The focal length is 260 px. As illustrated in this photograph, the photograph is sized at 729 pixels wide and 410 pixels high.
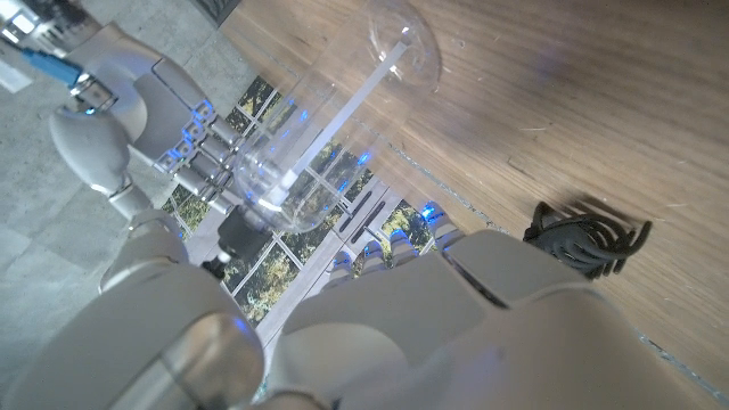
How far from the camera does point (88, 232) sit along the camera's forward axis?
33.05 inches

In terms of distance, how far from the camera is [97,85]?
21.0 centimetres

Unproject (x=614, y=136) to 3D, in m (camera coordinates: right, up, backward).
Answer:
(0.115, 0.031, -0.115)

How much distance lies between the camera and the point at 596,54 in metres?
0.097

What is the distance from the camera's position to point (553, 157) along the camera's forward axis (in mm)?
152

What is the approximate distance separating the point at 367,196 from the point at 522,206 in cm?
44.2

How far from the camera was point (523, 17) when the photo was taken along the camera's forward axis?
0.106m

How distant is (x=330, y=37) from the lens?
0.247 meters

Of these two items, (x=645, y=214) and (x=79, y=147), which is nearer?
(x=645, y=214)

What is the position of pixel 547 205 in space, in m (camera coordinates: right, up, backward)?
(0.141, 0.004, -0.191)

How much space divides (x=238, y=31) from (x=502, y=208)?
604 mm

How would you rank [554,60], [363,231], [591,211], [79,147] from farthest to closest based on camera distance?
[363,231] → [79,147] → [591,211] → [554,60]

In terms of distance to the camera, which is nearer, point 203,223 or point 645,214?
point 645,214

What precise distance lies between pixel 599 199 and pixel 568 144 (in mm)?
41

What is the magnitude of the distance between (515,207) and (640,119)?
136mm

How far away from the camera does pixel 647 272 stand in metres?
0.167

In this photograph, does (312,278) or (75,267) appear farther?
(75,267)

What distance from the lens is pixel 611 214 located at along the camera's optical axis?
0.151m

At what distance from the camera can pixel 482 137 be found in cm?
18.7

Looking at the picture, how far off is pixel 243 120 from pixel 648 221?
3.204ft

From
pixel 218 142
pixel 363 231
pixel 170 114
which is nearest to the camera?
pixel 170 114

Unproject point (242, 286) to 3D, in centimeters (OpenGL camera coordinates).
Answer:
(-31.8, -19.0, -69.5)

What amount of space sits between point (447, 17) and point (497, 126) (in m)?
0.070
